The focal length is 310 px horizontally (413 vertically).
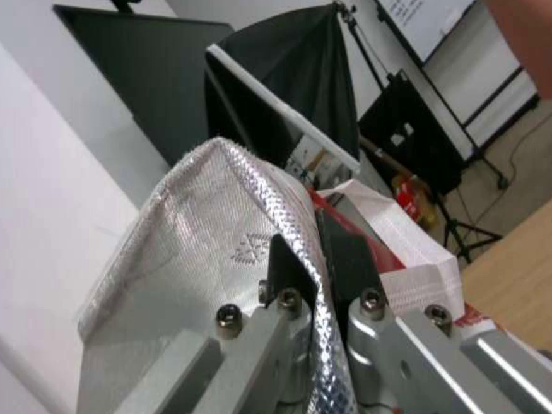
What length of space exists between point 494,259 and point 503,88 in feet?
6.629

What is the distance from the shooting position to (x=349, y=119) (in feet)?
3.837

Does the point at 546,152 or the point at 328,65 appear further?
the point at 546,152

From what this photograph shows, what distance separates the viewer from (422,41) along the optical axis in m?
2.107

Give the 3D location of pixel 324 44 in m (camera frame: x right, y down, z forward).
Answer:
(0.188, -0.470, 1.176)

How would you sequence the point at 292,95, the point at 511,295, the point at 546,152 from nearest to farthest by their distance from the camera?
the point at 511,295
the point at 292,95
the point at 546,152

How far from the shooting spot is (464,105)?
237.9 centimetres

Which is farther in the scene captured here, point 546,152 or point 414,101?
point 414,101

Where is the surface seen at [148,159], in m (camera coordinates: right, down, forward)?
(-0.396, -0.111, 0.965)

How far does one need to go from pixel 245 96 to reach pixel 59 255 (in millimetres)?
742

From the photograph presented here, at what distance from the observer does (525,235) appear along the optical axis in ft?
1.828

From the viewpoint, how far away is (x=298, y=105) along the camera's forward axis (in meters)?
1.141

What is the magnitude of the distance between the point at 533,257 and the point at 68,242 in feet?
3.715

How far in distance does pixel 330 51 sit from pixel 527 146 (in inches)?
69.19

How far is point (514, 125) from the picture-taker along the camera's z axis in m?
2.314

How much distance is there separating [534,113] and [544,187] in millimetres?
788

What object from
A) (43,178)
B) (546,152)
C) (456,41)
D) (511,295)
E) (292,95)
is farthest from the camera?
(456,41)

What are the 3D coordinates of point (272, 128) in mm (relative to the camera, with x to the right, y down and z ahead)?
(-12, -241, 1257)

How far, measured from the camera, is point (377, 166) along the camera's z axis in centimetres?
259.3

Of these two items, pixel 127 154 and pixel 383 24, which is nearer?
pixel 127 154

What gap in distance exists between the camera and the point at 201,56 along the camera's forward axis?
1134mm

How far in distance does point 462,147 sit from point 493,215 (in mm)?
710

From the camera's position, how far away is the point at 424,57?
2.132 metres
